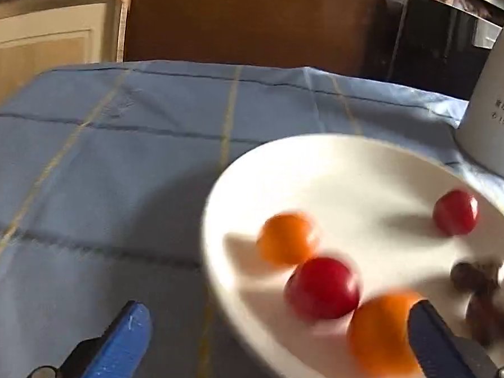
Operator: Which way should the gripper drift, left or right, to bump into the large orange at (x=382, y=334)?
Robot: right
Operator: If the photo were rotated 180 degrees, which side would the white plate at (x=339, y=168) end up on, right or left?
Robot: left
